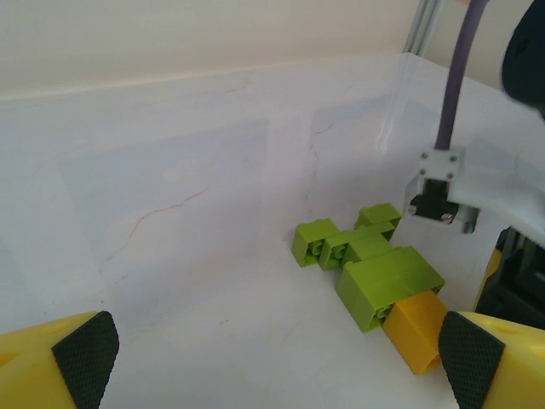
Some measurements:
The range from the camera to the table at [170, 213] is 310 mm.
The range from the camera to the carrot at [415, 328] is 211 mm.
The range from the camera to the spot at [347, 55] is 742 mm.
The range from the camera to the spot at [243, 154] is 395 mm.
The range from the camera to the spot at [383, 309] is 222 mm.
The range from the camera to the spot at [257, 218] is 316 mm.
